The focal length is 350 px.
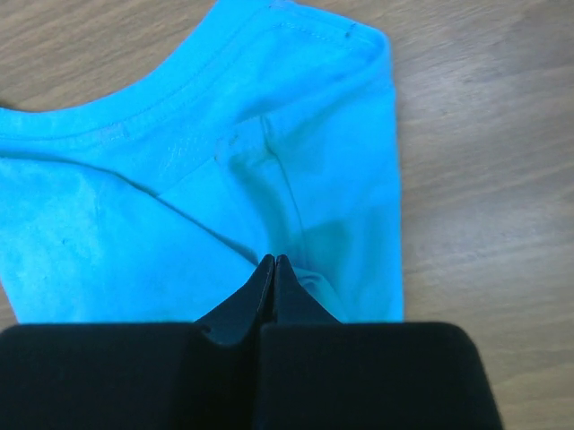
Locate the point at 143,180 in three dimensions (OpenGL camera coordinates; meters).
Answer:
(-0.072, 0.018, -0.174)

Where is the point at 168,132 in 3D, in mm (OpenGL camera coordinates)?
(-57, 40, -164)

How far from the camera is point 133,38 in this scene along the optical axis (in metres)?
0.159

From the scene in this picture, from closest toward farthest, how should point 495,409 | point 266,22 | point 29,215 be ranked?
point 495,409 < point 266,22 < point 29,215

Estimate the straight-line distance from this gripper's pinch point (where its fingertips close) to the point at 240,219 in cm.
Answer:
3.0

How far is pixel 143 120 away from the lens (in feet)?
0.543

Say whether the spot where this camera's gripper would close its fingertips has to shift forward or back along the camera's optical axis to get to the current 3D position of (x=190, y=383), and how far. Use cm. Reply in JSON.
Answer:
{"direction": "back", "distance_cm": 11.1}

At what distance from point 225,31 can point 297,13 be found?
31 mm

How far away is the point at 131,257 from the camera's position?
18.4 centimetres

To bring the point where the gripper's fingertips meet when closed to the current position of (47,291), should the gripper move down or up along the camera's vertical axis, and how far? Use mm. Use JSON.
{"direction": "down", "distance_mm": 24}

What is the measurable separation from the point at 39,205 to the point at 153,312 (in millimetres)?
83

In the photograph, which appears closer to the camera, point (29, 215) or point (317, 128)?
point (317, 128)

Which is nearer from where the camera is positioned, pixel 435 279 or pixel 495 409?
pixel 495 409

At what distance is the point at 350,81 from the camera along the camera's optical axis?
0.459 feet

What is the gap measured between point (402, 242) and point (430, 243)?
12 millimetres

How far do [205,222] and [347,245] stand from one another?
0.069 meters

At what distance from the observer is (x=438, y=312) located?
0.165 metres

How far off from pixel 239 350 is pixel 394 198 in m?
0.120

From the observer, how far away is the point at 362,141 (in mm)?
147

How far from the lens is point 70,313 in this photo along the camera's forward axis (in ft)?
0.666

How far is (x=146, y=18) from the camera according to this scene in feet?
0.510

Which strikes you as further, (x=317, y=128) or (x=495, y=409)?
(x=317, y=128)

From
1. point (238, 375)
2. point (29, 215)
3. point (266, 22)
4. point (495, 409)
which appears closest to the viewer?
point (495, 409)

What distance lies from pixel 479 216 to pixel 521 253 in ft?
0.081

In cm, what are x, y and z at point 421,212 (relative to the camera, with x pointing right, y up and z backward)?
(5.8, 0.2, -15.5)

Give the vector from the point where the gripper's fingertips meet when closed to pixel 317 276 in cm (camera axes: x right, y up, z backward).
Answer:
(1.9, -0.8, -1.5)

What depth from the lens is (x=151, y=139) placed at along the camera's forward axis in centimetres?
16.7
